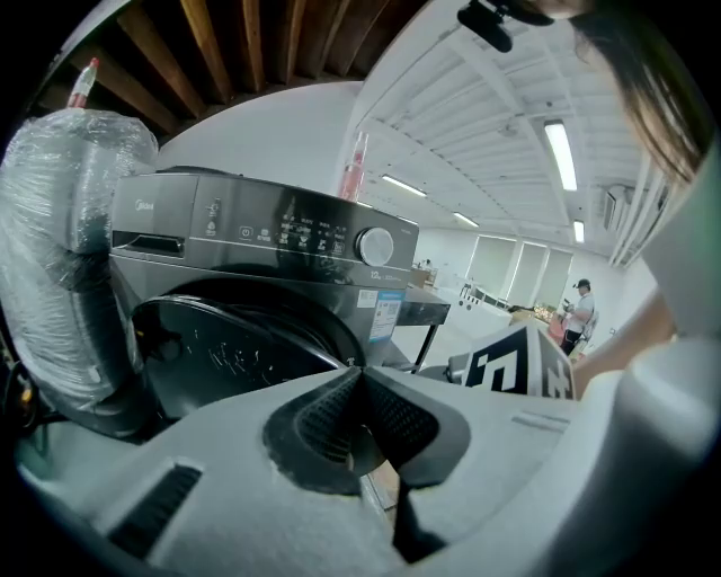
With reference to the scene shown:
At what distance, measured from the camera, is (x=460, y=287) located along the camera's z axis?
17.196 feet

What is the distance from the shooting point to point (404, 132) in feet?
6.613

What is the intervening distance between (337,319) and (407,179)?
4.369m

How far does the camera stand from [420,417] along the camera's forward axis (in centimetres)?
6.0

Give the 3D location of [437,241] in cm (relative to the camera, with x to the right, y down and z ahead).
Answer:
(285.6, -156.6, 588.7)

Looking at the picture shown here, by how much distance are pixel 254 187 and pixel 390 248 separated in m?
0.229

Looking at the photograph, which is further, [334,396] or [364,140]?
[364,140]

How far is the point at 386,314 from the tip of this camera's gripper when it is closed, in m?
0.239

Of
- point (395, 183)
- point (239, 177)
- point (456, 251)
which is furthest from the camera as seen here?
point (456, 251)

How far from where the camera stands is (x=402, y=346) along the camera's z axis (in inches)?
83.95

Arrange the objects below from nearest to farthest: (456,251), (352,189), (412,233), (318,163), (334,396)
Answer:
(334,396)
(412,233)
(352,189)
(318,163)
(456,251)

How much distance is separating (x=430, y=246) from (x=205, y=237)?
6.575m

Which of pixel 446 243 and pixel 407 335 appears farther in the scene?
pixel 446 243

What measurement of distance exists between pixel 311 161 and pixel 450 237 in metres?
5.769

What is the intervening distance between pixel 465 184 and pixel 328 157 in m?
3.051

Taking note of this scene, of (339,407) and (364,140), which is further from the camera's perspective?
(364,140)

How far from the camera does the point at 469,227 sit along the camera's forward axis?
5.154 m

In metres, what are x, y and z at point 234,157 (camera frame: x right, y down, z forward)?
(-1.072, -1.087, 1.055)

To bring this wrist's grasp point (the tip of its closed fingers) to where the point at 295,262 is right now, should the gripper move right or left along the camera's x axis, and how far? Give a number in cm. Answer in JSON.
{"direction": "left", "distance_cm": 10.4}

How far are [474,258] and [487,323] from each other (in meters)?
3.444

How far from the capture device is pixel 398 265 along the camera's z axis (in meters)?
0.320

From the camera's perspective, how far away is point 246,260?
0.216 m

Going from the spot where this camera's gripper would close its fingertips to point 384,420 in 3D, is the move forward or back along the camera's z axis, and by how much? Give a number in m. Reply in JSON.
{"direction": "back", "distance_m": 0.031}

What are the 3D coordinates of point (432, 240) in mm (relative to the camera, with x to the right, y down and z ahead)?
(2652, -1610, 5933)

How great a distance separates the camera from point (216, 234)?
0.191m

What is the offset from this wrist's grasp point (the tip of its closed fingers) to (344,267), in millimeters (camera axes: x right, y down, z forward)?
(-34, -80, 165)

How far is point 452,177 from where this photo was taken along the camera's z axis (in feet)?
9.416
